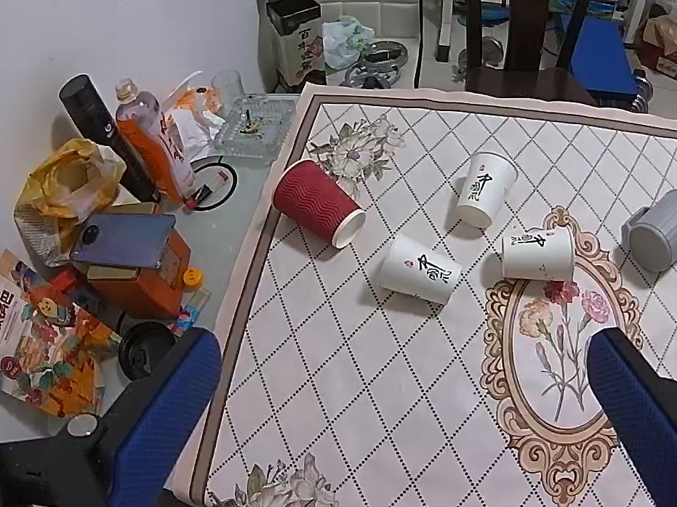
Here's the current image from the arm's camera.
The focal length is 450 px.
Input: Can you tell me if the red paper cup located at <307, 194> is narrow enough for a gripper that opens to 20 cm?
Output: Yes.
Input: Using the white paper cup located at <411, 269> as the anchor, say whether the red paper cup located at <307, 194> is right or left of it in the image.
Output: Left.
Input: In the robot's view, is the white paper cup located at <411, 269> narrower than 13 cm?
Output: Yes.
